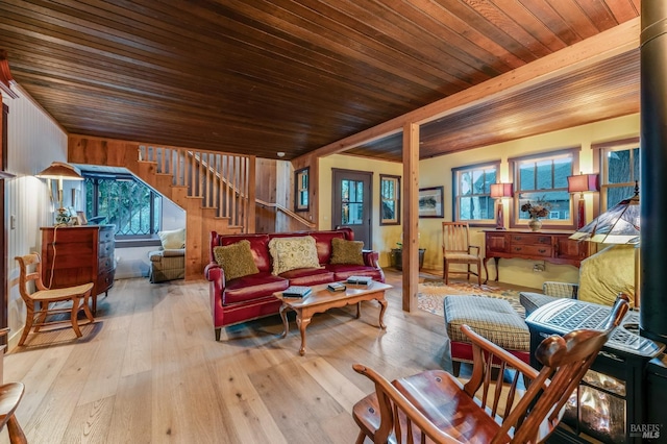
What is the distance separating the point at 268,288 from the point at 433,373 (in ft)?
6.37

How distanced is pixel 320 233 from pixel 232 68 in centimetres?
242

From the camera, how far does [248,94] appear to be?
2977 mm

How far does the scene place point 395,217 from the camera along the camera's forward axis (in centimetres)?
648

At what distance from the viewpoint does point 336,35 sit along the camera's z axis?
201 cm

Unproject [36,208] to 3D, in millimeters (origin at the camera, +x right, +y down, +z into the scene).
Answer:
(-3411, -150, 3043)

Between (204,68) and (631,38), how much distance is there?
3323 millimetres

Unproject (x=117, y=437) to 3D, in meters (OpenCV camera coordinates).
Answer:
(-1.17, 1.16, 1.43)

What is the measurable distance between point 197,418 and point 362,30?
9.20 feet

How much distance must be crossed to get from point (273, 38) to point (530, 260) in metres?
4.83

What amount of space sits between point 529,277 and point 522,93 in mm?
3051

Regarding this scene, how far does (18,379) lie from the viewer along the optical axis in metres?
1.90

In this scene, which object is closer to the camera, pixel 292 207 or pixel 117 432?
pixel 117 432

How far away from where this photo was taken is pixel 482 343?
113cm

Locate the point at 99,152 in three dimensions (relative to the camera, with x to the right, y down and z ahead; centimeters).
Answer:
(-395, -117, 446)

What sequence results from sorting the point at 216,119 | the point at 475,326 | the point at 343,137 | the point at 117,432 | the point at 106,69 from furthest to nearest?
the point at 343,137 > the point at 216,119 > the point at 106,69 > the point at 475,326 > the point at 117,432

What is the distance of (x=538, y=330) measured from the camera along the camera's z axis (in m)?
1.28

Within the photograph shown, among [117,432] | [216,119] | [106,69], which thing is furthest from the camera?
[216,119]

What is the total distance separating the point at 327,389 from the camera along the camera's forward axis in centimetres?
186

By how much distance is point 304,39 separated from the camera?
2.05 m

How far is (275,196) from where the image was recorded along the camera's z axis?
23.0ft

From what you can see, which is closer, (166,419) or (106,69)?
(166,419)

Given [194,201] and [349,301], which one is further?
[194,201]
